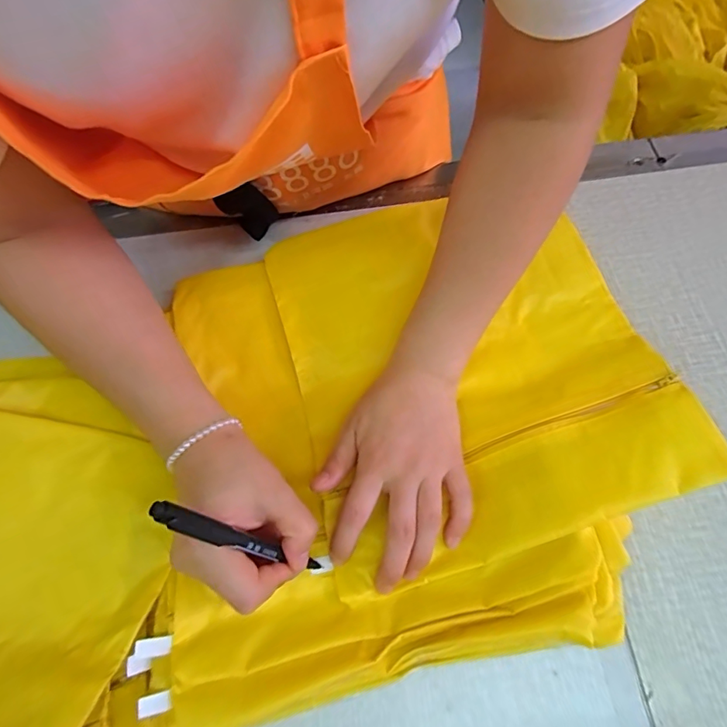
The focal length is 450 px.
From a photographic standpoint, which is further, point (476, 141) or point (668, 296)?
point (668, 296)

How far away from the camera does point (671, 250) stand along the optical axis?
15.68 inches

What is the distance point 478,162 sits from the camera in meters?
0.291

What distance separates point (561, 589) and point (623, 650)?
7.1 centimetres

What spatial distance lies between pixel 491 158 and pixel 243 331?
0.753ft

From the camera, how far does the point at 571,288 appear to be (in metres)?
0.363

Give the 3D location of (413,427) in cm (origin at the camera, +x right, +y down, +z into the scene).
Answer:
(3.5, 4.3, 30.9)

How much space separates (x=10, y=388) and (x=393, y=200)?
356 mm

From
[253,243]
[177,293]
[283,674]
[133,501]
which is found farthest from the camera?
[253,243]

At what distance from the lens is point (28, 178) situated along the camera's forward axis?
287mm

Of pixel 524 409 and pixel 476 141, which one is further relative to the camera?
pixel 524 409

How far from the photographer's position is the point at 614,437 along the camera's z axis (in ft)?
0.958

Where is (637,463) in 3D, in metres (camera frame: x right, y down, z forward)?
(0.174, 0.063, 0.279)

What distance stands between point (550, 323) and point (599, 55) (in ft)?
0.604

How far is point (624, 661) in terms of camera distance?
285 mm

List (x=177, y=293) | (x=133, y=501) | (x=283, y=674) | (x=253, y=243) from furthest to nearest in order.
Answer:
(x=253, y=243) → (x=177, y=293) → (x=133, y=501) → (x=283, y=674)

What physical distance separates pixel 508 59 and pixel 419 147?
6.67 inches

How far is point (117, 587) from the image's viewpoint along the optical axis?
0.958 feet

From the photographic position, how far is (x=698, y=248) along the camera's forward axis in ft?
1.310

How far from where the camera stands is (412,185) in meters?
0.447

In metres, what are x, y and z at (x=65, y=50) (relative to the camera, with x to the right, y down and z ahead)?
(-0.119, -0.127, 0.183)

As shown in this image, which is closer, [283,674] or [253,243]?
[283,674]

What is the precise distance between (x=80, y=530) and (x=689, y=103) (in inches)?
50.47
